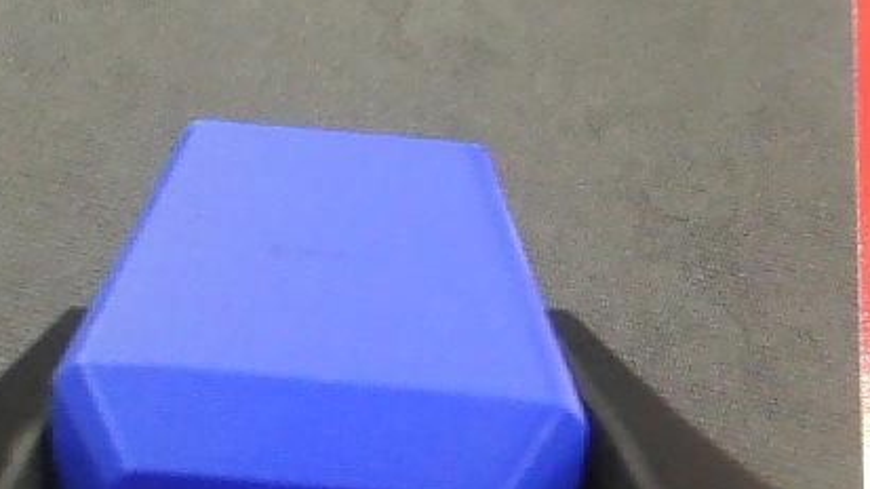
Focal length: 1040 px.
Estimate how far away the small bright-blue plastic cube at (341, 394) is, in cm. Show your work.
Real span ~ 4.5 cm
Edge pixels: (55, 394), (576, 394)
Span in pixels = 576 - 55 = 521 px
Depth = focal length * real span / span in pixels = 1040 * 4.5 / 521 = 9.0 cm
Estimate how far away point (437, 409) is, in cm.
8.8
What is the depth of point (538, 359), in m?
0.095
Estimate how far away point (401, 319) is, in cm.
10.0
